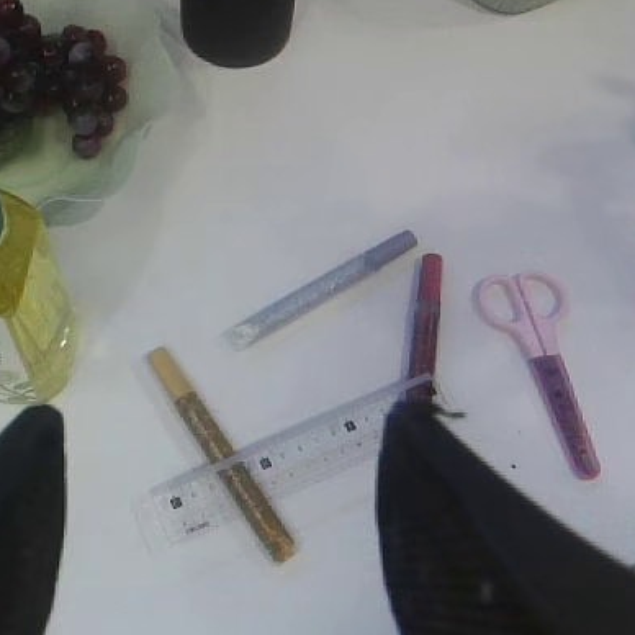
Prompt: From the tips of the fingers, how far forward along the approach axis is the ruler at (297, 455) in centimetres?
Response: around 26.4 cm

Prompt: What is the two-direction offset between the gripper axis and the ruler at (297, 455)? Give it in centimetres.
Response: 4.4 cm right, 19.0 cm down

